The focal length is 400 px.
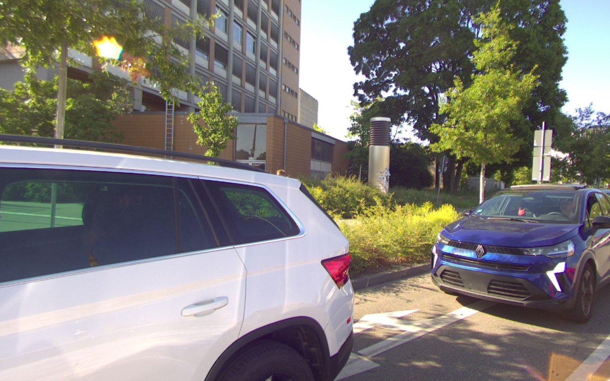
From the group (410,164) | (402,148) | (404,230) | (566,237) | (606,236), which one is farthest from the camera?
(402,148)

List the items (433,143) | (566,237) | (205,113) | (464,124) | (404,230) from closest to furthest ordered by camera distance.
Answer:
(566,237), (404,230), (464,124), (433,143), (205,113)

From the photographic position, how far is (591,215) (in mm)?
5554

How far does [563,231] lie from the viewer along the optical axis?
471cm

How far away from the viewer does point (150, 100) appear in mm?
31717

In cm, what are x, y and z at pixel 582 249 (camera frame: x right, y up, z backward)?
(316, -65, -461)

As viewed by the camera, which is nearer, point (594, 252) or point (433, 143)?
point (594, 252)

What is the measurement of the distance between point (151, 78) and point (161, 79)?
12cm

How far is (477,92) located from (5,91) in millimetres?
25297

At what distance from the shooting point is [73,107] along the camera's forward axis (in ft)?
62.4

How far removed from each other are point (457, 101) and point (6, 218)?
11.3 meters

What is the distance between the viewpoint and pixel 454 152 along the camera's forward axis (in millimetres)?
11929

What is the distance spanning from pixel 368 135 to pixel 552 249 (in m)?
17.5

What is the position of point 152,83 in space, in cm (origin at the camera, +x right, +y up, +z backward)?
(-170, 115, -437)

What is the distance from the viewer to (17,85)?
744 inches

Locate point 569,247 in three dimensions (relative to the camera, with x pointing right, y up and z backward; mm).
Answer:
(2901, -606, -4435)

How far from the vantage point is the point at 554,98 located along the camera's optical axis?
29066 millimetres

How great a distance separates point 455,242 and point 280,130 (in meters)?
19.4

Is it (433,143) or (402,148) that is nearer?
(433,143)

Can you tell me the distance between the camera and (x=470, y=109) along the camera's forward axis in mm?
10942

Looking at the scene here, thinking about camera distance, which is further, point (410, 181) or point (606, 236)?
point (410, 181)

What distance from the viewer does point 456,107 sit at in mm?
11375

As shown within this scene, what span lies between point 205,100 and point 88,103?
7201 millimetres
